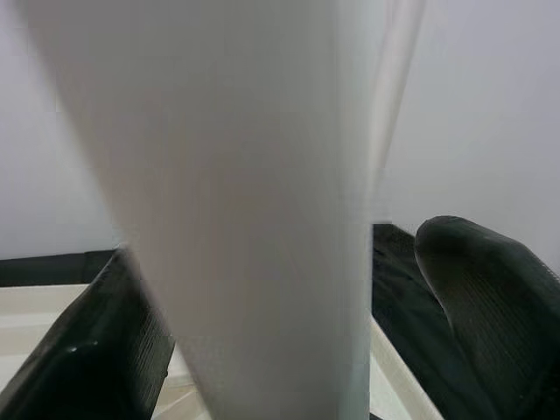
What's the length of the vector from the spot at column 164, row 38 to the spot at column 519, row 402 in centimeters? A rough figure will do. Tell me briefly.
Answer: Just about 10 cm.
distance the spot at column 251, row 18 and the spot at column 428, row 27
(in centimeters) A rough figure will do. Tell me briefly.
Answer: Best guess: 55 cm.
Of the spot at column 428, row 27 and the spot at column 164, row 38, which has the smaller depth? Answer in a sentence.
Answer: The spot at column 164, row 38 is closest.
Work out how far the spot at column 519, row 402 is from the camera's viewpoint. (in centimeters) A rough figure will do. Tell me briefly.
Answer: 6 cm or so.
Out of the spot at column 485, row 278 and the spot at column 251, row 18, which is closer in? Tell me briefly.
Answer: Should be the spot at column 485, row 278.
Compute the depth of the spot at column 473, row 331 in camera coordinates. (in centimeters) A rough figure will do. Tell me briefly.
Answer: Roughly 7 cm from the viewpoint.
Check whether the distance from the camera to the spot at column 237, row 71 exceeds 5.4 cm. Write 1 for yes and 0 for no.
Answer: 1
